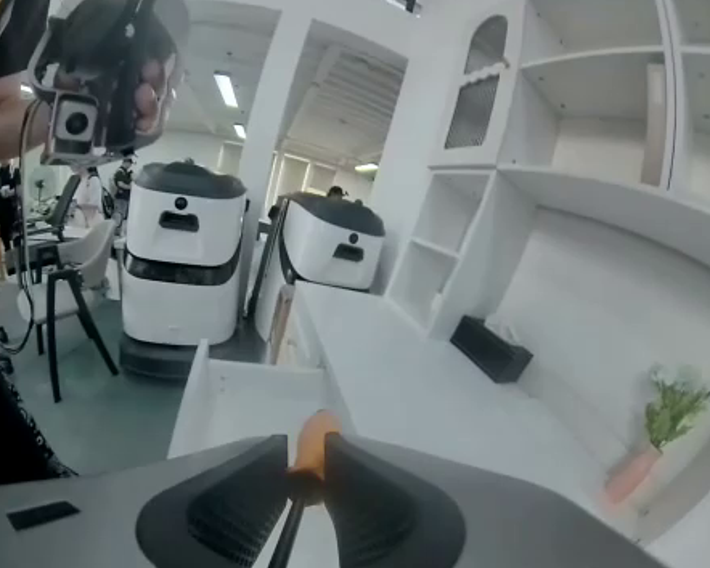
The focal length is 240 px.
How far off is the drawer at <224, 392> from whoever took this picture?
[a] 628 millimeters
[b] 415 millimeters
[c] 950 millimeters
b
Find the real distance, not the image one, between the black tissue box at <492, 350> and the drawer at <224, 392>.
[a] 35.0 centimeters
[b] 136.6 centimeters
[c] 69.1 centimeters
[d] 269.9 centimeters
c
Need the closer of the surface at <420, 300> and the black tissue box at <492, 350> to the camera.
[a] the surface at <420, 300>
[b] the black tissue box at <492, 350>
b
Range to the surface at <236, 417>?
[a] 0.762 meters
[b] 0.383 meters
b
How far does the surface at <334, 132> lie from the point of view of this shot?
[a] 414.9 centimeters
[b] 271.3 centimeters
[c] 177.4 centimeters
a
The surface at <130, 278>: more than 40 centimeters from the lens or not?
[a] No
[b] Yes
b
